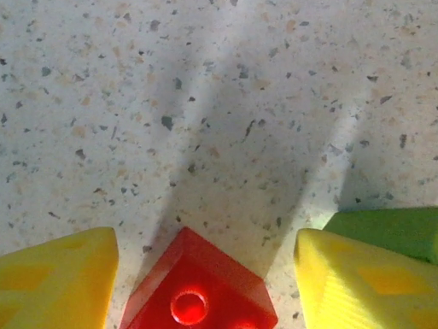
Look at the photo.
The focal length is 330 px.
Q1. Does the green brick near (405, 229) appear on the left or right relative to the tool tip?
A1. right

